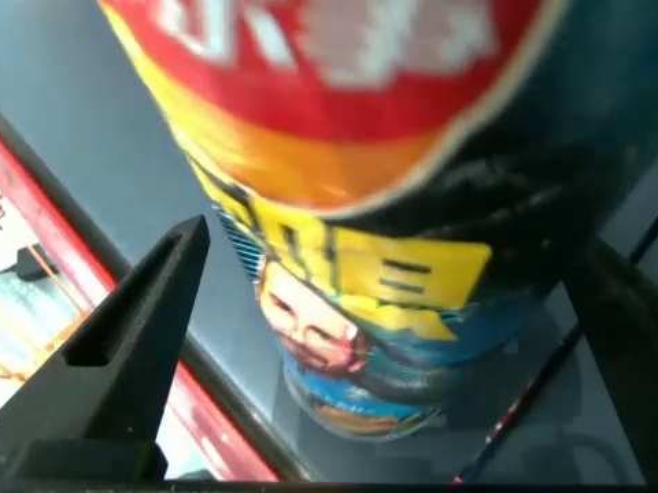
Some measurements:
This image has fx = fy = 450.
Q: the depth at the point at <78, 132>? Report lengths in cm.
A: Approx. 25 centimetres.
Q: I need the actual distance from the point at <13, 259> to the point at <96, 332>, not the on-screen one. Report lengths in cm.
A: Approx. 137 centimetres.
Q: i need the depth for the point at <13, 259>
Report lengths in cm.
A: Approx. 121 centimetres.
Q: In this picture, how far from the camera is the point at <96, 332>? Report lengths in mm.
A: Approx. 83 millimetres.
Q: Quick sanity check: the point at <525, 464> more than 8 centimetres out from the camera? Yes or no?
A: Yes.
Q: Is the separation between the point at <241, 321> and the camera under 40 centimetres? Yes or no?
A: Yes.
